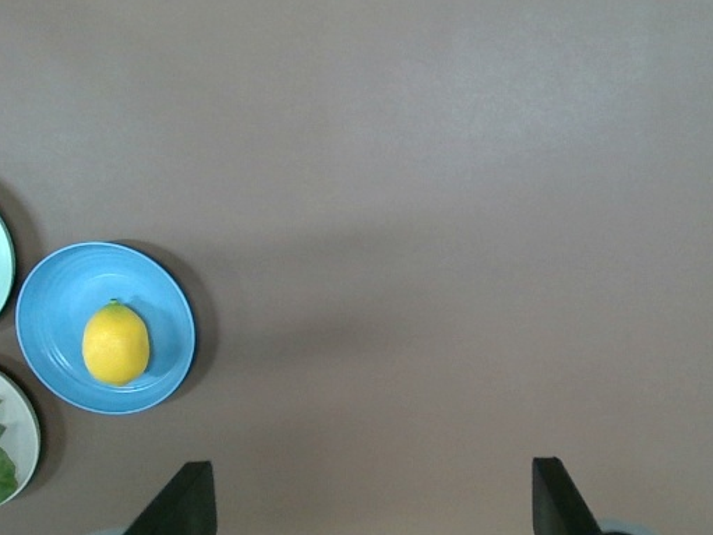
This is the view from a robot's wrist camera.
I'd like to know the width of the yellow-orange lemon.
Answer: 7.8 cm
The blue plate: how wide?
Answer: 20.0 cm
